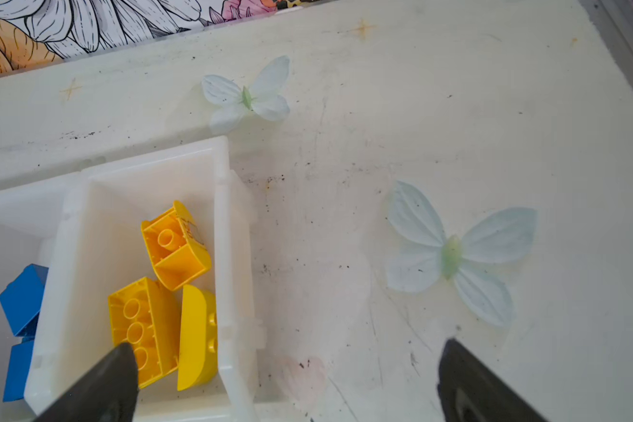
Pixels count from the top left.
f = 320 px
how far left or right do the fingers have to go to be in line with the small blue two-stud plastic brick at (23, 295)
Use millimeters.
I'd say 199 millimeters to the left.

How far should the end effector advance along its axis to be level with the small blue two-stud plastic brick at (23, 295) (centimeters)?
Looks like 11.1 centimeters.

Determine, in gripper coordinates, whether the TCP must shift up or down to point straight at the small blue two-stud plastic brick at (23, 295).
Go down.

